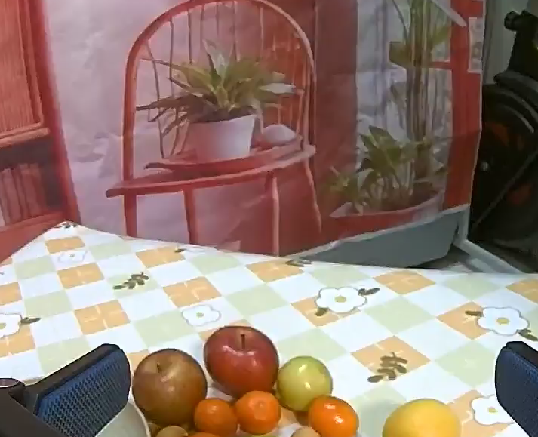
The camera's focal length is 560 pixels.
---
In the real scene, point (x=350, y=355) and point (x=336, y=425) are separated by 13cm, point to point.
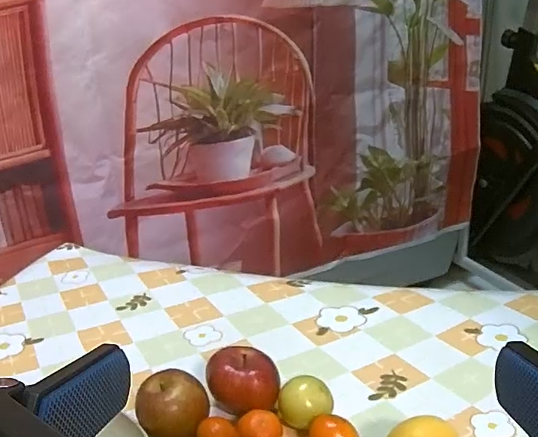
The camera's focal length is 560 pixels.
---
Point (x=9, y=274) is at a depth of 106cm.
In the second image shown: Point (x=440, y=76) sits 140cm from the camera.
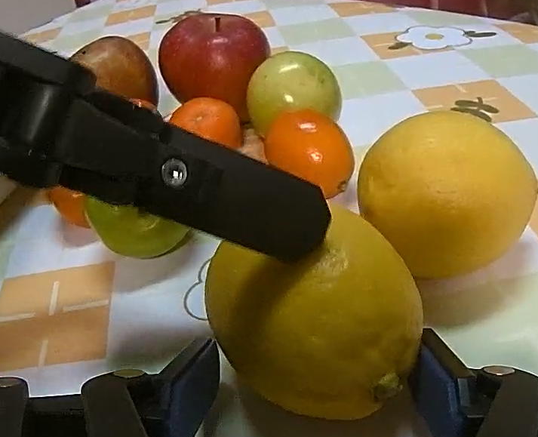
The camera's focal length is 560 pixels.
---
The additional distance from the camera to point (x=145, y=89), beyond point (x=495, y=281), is 12cm.
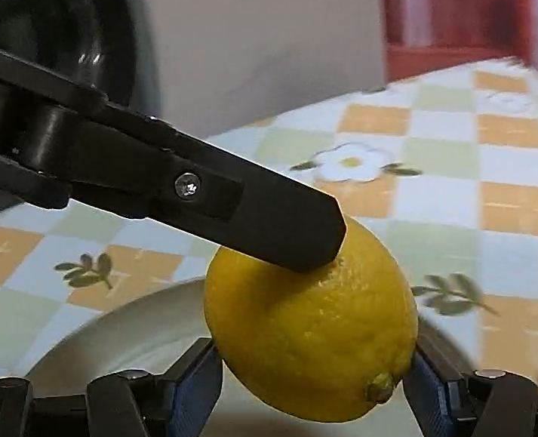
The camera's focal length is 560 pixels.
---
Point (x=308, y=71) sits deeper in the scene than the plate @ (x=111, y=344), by 97cm.
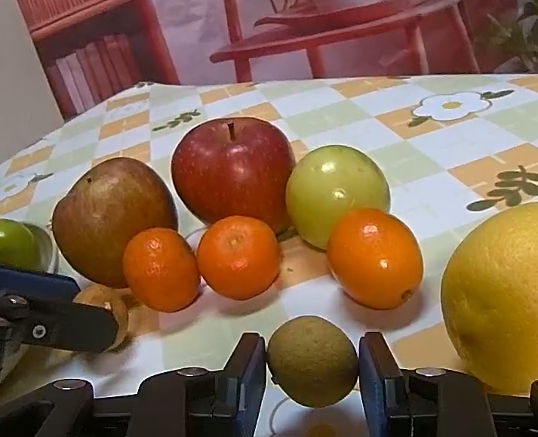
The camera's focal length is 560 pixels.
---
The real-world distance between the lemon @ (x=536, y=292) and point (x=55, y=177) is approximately 46cm.
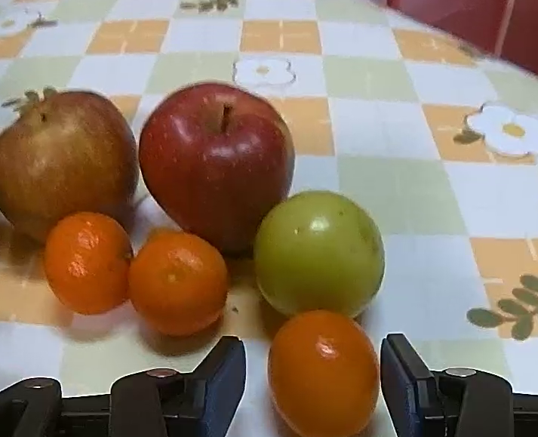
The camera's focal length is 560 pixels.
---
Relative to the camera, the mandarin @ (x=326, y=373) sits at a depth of 16cm.
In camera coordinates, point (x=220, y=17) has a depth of 43cm.
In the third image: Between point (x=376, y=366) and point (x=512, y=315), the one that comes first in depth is point (x=376, y=366).
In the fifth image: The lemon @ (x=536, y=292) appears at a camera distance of 14cm.
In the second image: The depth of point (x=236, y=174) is 124cm.
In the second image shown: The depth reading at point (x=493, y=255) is 167cm.
